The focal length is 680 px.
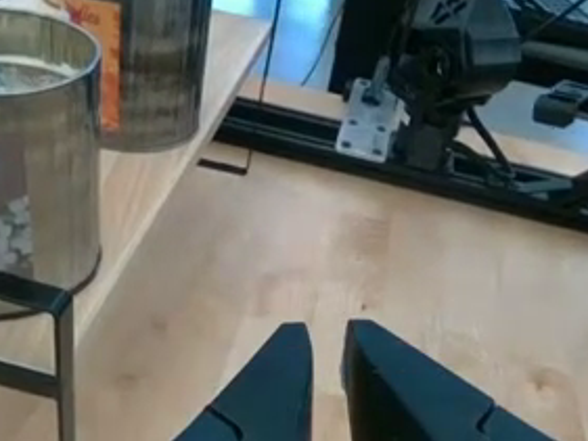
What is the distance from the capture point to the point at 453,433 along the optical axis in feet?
0.225

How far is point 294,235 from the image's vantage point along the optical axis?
57.1 cm

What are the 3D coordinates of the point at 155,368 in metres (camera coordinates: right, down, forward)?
(-0.088, 0.094, 0.425)

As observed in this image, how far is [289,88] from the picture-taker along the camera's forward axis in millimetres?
786

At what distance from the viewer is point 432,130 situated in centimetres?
65.2

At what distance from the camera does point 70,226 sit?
0.773 feet

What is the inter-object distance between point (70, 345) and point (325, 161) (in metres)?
0.475

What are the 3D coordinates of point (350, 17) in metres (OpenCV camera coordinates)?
(0.076, -0.279, 0.941)

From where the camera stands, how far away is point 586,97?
51.4cm

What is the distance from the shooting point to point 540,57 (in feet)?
2.967

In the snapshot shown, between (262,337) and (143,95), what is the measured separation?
0.663 feet

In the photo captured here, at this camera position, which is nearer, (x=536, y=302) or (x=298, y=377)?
(x=298, y=377)

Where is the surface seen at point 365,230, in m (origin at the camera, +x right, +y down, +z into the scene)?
(0.061, 0.009, 0.596)

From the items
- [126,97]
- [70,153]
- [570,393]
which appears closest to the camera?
[70,153]

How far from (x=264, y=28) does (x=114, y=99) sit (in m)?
0.242

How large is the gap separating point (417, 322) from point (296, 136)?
0.256m

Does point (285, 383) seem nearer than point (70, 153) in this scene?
Yes

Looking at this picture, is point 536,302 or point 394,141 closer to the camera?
point 536,302

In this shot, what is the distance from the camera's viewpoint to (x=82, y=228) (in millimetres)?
244

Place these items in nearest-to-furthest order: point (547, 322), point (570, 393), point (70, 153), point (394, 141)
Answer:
point (70, 153)
point (570, 393)
point (547, 322)
point (394, 141)

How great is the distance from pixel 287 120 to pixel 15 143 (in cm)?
51.7

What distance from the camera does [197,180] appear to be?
0.616m

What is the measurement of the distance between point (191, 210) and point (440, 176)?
249 mm
